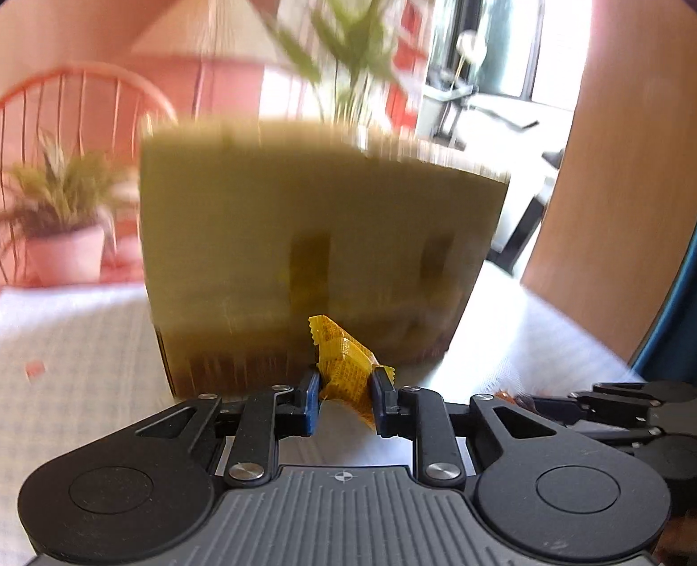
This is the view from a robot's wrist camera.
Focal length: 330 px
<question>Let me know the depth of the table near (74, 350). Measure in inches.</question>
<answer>10.1 inches.</answer>
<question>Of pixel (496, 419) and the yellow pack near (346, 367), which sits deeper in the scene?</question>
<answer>The yellow pack near (346, 367).</answer>
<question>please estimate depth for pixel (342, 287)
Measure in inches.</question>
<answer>9.5 inches.</answer>
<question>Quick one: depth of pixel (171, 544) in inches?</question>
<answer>1.4 inches.</answer>
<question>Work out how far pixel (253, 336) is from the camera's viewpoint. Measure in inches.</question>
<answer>9.2 inches.</answer>
